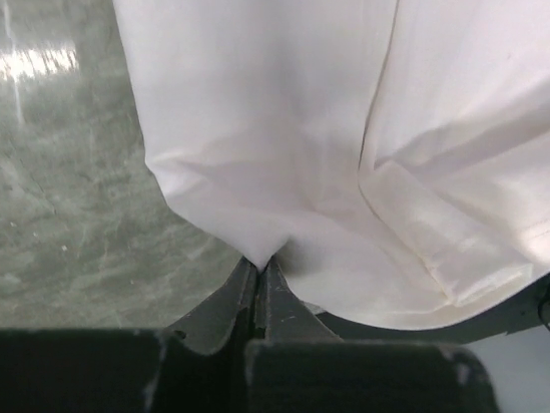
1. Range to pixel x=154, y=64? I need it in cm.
about 15.9 cm
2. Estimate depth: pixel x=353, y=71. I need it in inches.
about 7.1 in
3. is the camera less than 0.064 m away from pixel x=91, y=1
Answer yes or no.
no
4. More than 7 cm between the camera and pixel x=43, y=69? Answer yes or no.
yes
